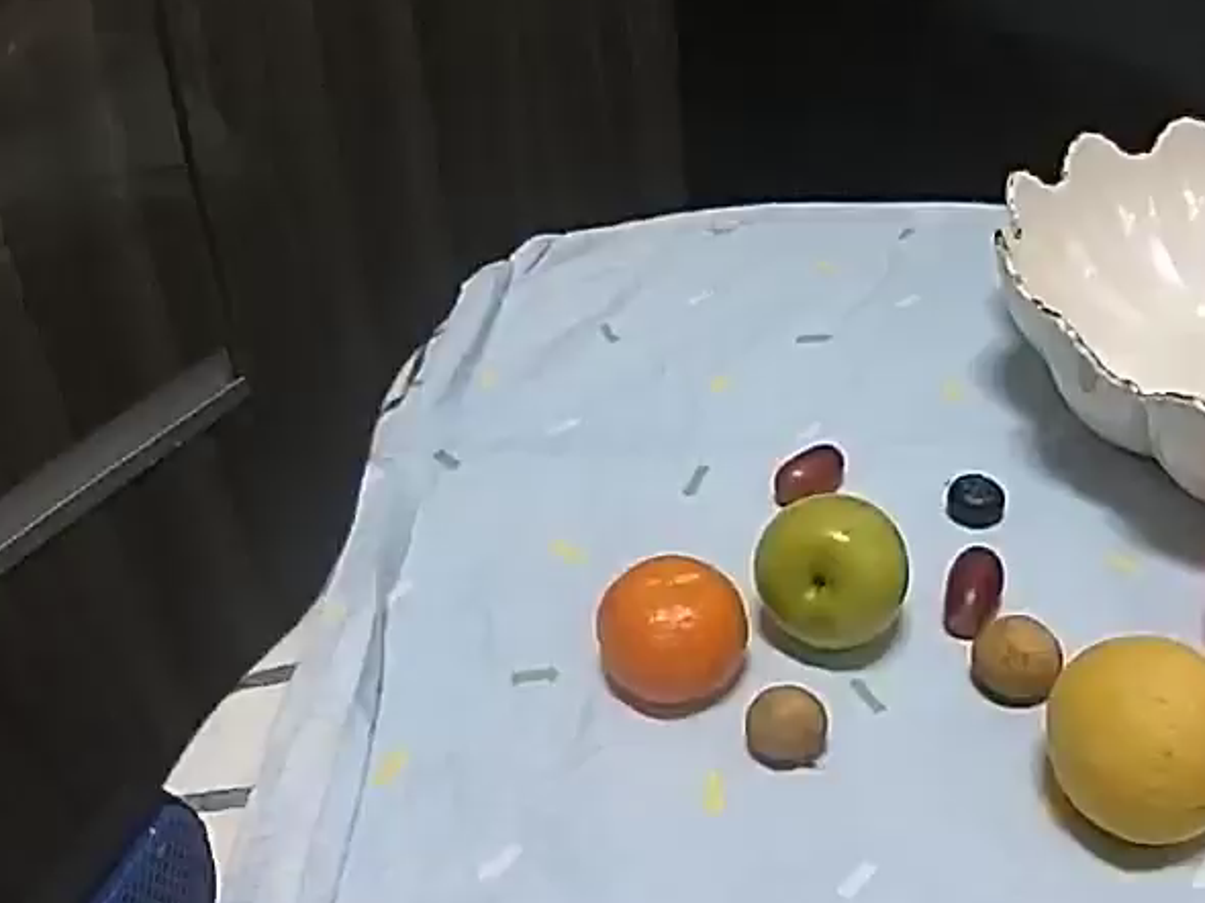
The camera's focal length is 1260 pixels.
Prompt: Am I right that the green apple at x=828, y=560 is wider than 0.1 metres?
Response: Nope.

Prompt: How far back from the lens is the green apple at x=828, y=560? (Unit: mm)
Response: 373

